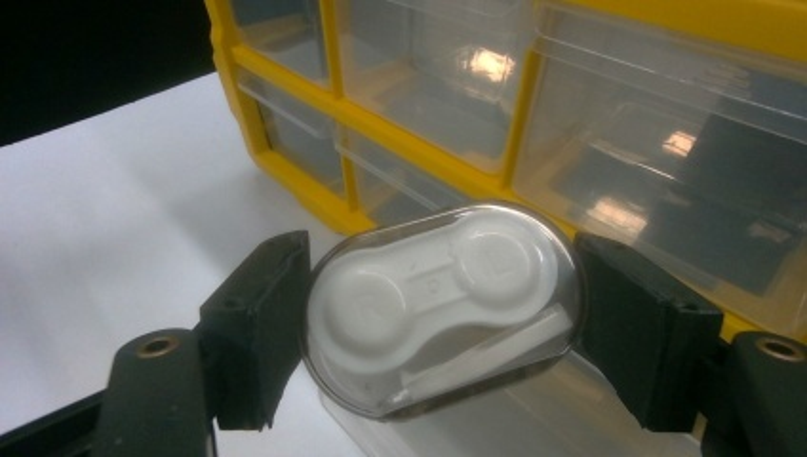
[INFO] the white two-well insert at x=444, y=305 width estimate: 3.2 cm
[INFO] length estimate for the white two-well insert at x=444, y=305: 5.3 cm
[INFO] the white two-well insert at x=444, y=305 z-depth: 7.3 cm
